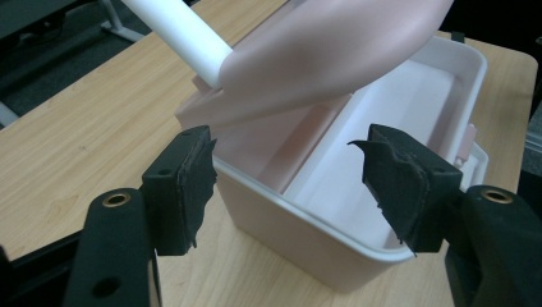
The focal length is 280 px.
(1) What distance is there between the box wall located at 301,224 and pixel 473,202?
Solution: 11.6 cm
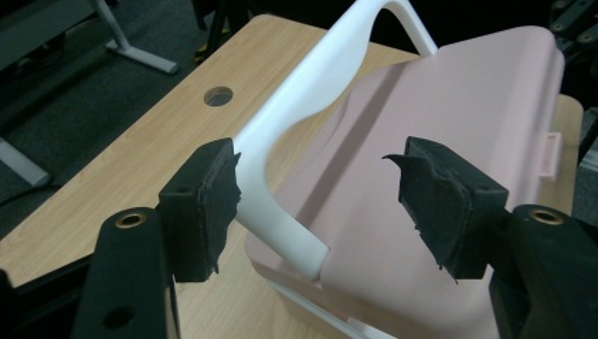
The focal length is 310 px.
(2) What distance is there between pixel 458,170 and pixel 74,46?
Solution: 226.2 cm
